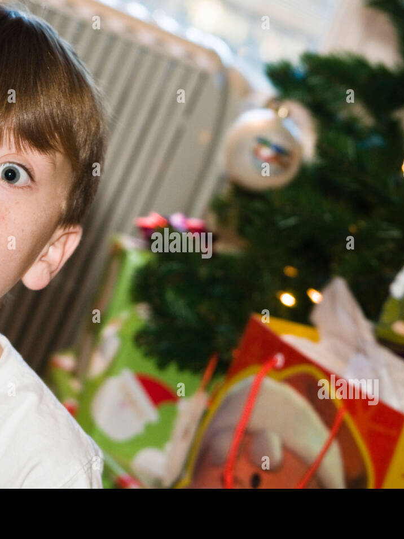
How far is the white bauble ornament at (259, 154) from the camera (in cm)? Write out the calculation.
Opposite edges: (263, 107), (263, 191)
Physical span ≈ 17.2 cm
Span in the image = 191 − 107 = 84 px
Focal length ≈ 650 px
Depth = focal length × physical span / span in the image = 650 × 17.2 / 84 = 133.1 cm
